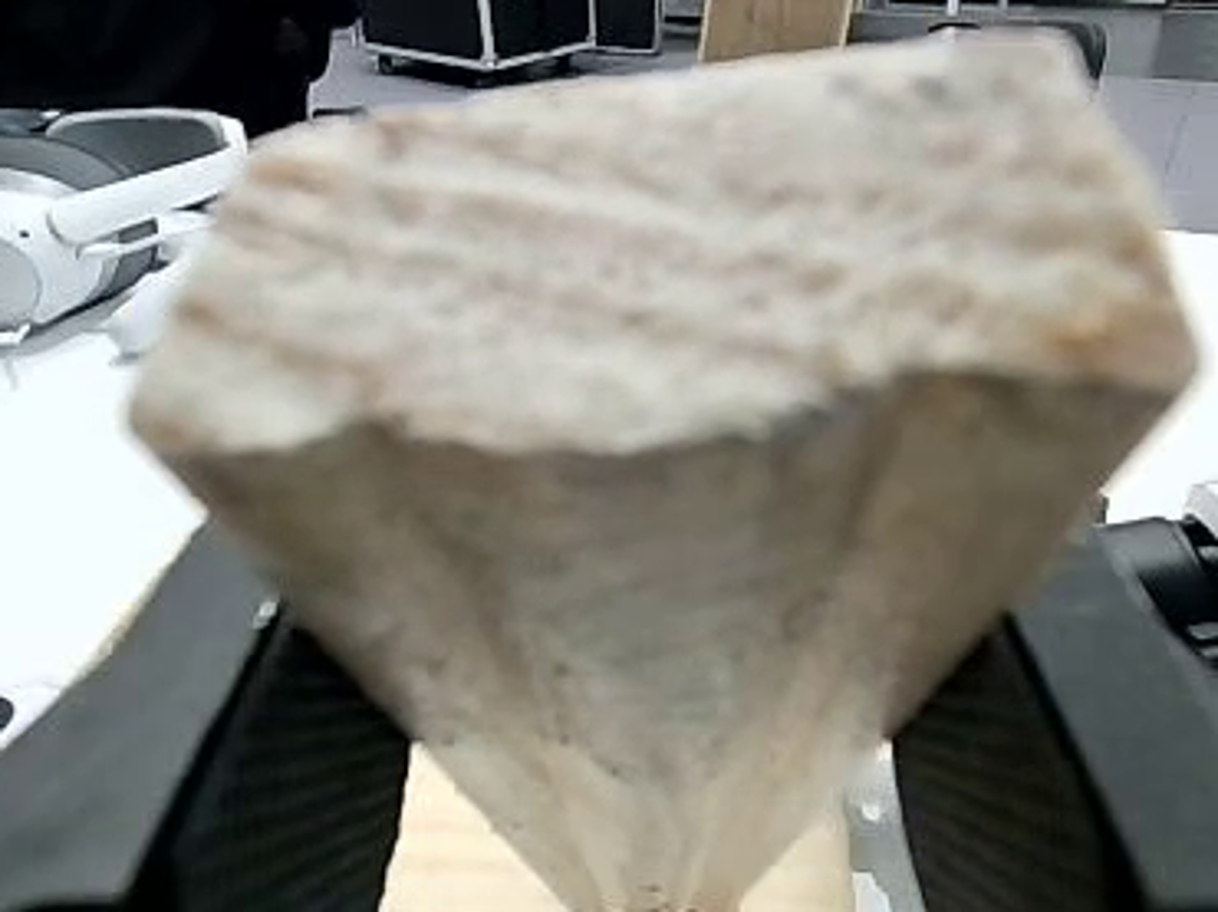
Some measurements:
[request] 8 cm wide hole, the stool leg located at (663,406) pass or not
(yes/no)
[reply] Yes
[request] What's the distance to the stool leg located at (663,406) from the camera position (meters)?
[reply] 0.045
